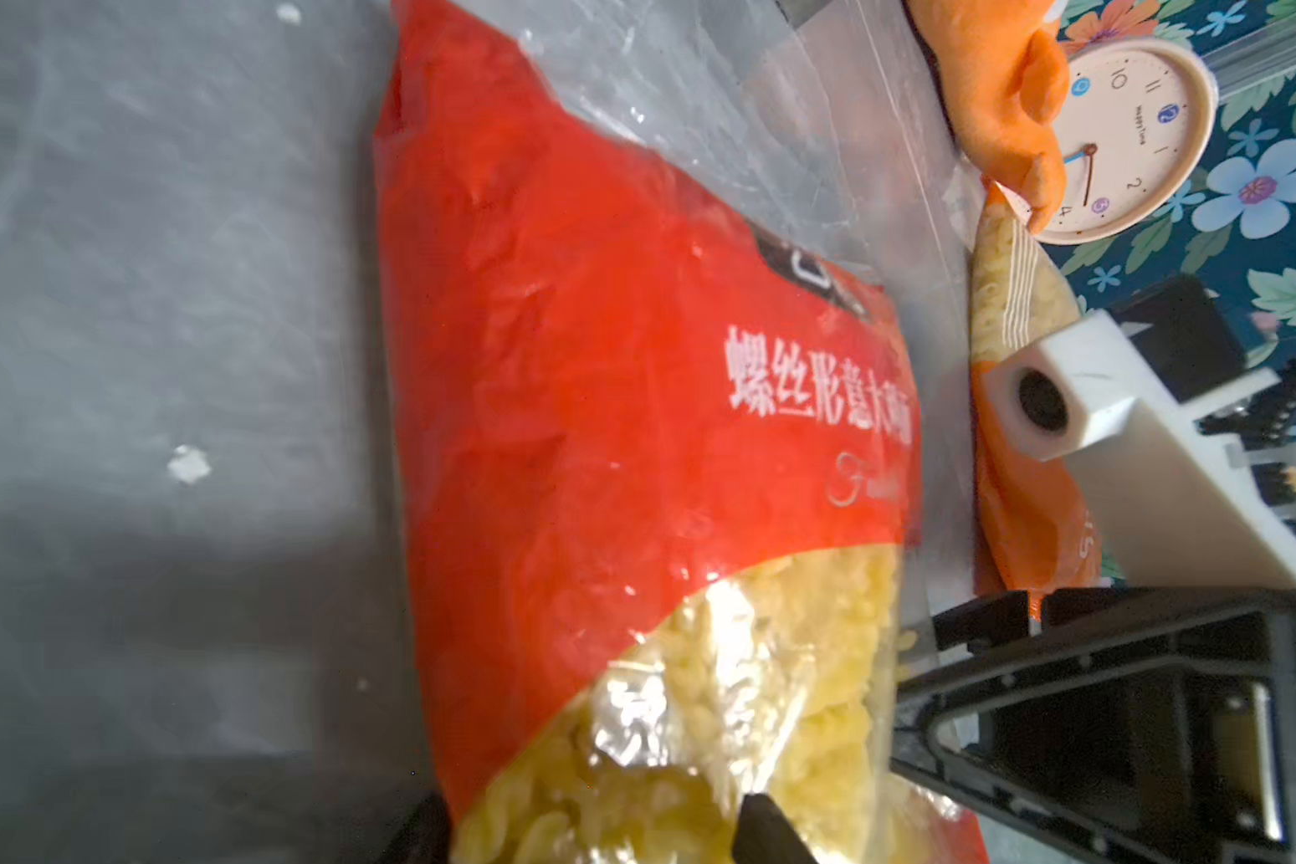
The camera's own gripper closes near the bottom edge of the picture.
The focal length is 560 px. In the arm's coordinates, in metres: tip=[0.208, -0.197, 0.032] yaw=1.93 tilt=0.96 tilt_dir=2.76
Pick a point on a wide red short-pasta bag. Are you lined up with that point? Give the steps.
Wide red short-pasta bag: pixel (658, 395)
Spot straight below the gripper: (596, 832)
Error right in the image ~ -0.007 m, after correcting for the viewing angle (in raw pixels, the point is right of the landing spot)
Error up in the image ~ 0.064 m
Image right, in the arm's axes = (cos(yaw), sin(yaw)) = (cos(1.93), sin(1.93)) = (-0.352, 0.936)
Image up, in the arm's axes = (-sin(yaw), cos(yaw)) = (-0.936, -0.352)
Move = error right * image right + error up * image up = -0.007 * (-0.352, 0.936) + 0.064 * (-0.936, -0.352) = (-0.057, -0.029) m
Goal = tip + move = (0.208, -0.197) + (-0.057, -0.029) = (0.151, -0.226) m
Length of the move = sqrt((-0.057)**2 + (-0.029)**2) = 0.064 m
Lined up (within 0.02 m)? 0.064 >= 0.02, so no
